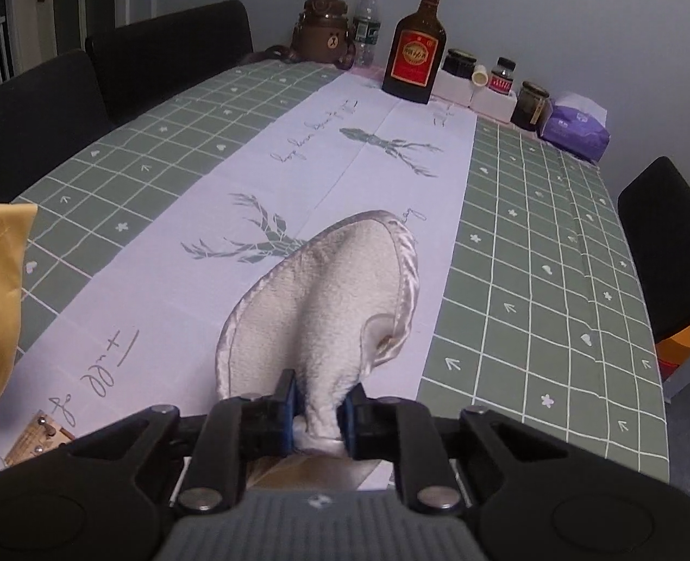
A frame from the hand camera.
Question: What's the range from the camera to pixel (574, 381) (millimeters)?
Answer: Approx. 336 mm.

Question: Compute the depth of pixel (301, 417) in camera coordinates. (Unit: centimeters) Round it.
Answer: Approx. 11 cm.

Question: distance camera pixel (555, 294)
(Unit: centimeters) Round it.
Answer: Approx. 42 cm.

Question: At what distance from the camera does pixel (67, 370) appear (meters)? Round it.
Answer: Approx. 0.25 m.

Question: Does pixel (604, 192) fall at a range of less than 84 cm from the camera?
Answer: Yes.

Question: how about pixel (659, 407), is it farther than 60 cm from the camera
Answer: No.

